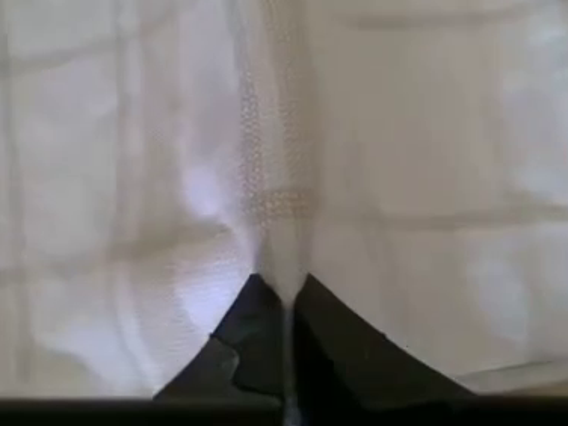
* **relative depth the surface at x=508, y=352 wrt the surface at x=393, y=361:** 11.4 centimetres
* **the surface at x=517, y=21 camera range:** 19.7 centimetres
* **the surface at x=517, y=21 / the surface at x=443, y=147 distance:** 5.9 centimetres
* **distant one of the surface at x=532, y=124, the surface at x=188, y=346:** the surface at x=532, y=124
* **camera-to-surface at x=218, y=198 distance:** 16.9 centimetres
